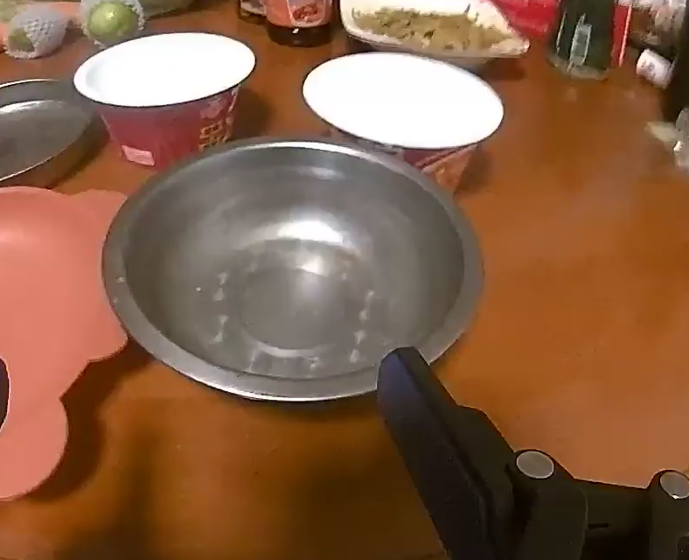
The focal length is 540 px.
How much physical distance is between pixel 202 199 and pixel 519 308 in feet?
0.520

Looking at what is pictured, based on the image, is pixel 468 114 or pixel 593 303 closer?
pixel 593 303

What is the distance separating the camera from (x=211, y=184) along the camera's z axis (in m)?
0.241

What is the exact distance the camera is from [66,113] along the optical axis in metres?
0.337

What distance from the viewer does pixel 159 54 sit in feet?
1.049

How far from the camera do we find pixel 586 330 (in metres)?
0.243

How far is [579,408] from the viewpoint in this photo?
21.3 centimetres

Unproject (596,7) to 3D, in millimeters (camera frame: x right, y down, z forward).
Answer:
(242, -224, 402)

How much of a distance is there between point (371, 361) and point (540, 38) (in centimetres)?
44.1

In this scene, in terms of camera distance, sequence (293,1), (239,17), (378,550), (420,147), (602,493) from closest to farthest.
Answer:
(602,493) → (378,550) → (420,147) → (293,1) → (239,17)

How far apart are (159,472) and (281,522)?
0.154 feet

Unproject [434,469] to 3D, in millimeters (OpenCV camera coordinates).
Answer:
(17, 34, 92)

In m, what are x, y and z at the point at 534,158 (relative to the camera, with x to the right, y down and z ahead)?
(0.132, -0.076, 0.345)

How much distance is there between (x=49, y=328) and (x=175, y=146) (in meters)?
0.134

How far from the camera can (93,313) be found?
0.623 ft

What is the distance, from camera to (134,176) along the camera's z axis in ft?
0.973

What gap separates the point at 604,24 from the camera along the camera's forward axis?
410 mm

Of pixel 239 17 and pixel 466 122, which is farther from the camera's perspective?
pixel 239 17

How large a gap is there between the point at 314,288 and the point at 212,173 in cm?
7.1

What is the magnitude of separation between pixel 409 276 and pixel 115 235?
0.125 m

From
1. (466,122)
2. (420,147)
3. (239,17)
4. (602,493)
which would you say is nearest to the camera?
(602,493)

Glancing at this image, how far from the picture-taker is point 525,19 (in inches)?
19.42

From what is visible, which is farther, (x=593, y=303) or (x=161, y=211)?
(x=593, y=303)
